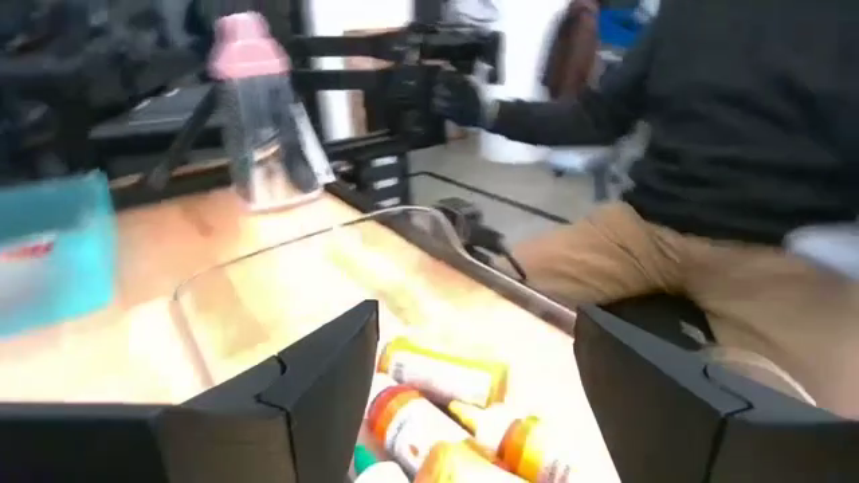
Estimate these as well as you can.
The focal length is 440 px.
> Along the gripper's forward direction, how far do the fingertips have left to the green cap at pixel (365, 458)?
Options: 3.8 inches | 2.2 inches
3.8 inches
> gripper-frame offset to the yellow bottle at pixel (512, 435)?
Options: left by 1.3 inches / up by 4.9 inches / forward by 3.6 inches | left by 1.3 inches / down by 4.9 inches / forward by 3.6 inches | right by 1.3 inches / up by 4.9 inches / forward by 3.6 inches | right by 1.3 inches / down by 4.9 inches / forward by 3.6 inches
right by 1.3 inches / down by 4.9 inches / forward by 3.6 inches
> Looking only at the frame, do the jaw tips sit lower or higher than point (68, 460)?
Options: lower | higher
higher
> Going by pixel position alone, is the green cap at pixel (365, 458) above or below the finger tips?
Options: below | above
below
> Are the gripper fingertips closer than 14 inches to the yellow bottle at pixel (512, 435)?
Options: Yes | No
Yes
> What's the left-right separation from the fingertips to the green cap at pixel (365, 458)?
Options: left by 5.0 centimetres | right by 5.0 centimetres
left by 5.0 centimetres
